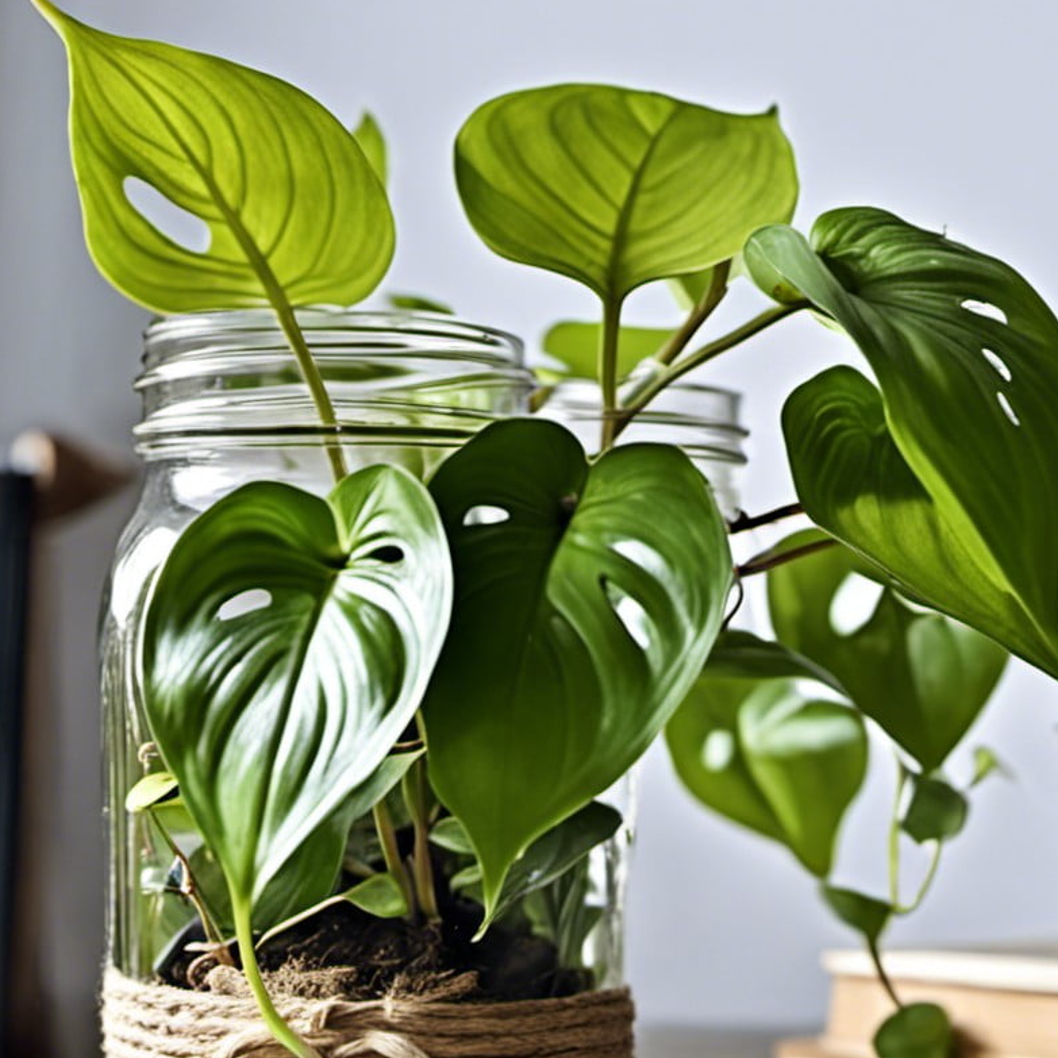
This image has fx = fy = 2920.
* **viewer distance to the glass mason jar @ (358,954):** 554 mm.
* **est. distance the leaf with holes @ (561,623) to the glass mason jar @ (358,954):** 87 mm.
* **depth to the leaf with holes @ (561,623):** 507 mm.
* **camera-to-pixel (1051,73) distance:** 849 mm.
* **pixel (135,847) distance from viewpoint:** 593 mm.
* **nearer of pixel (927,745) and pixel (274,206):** Pixel (274,206).
